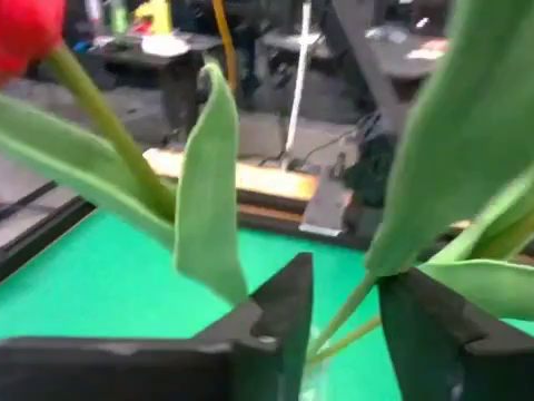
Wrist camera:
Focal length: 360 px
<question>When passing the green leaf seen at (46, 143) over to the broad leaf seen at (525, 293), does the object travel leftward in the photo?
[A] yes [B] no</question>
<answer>B</answer>
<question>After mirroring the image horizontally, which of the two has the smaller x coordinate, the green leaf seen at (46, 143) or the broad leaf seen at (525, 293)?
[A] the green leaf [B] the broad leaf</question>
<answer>B</answer>
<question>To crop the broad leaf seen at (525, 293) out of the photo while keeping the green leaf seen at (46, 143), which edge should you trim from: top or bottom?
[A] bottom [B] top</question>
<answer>A</answer>
